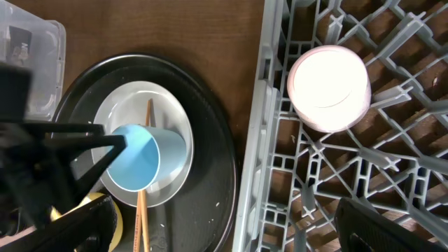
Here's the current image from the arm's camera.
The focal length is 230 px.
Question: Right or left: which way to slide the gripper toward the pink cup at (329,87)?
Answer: right

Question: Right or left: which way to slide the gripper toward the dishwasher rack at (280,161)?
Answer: right

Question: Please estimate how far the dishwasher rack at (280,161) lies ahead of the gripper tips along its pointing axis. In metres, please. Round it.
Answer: 0.16

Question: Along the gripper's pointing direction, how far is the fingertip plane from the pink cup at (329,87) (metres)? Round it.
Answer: 0.10

